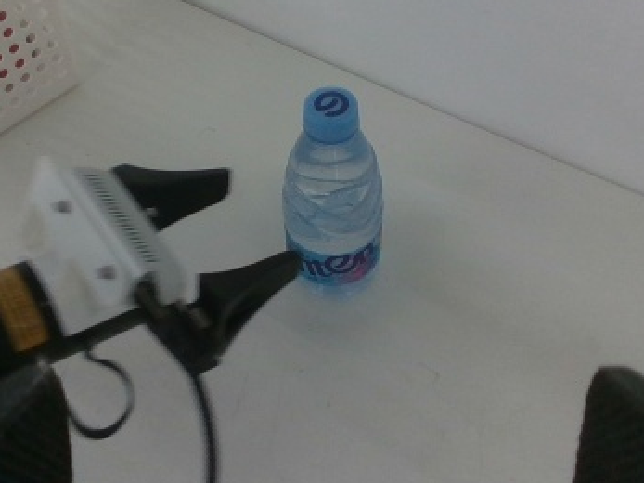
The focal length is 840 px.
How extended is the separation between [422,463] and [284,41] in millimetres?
401

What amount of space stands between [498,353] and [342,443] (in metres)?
0.12

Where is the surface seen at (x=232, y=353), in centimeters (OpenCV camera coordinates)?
(-6.0, 7.6, 56.5)

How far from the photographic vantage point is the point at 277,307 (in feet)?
1.93

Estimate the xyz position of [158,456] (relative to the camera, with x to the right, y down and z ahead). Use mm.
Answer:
(-102, 133, 521)

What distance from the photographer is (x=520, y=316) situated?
23.16 inches

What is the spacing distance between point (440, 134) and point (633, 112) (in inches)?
5.91

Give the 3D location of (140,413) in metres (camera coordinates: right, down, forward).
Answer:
(-0.117, 0.110, 0.538)

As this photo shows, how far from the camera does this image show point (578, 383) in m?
0.56

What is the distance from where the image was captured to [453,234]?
630 mm

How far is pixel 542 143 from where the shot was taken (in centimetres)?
67.2

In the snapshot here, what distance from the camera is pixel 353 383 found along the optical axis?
0.56m

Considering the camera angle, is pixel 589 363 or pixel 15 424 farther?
pixel 589 363

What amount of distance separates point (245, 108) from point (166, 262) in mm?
343

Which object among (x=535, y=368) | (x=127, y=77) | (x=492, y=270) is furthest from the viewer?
(x=127, y=77)

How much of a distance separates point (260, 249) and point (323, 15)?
0.713 ft

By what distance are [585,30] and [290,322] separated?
28.0cm

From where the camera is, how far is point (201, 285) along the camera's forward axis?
437mm

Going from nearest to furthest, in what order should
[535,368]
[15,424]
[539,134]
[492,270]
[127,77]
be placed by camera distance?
[15,424], [535,368], [492,270], [539,134], [127,77]

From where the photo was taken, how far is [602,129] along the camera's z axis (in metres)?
0.63

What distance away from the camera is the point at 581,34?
1.891 ft

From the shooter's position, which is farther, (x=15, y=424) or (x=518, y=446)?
(x=518, y=446)

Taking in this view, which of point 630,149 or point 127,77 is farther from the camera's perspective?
point 127,77
